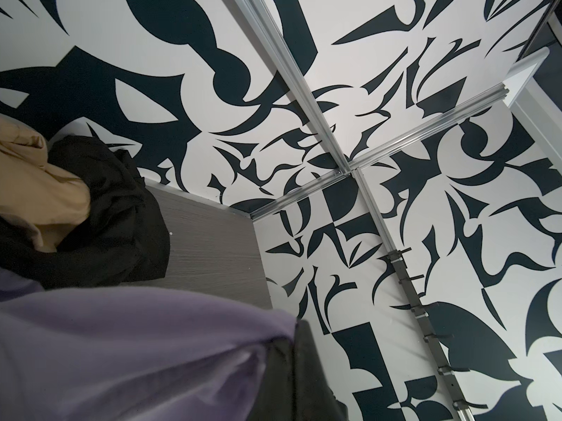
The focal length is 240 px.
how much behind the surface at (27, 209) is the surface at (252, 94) The gap is 7.4 inches.
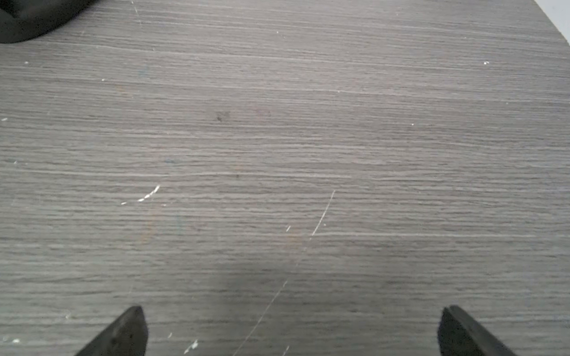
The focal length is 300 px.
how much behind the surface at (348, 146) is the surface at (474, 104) The gap is 1.1 inches.
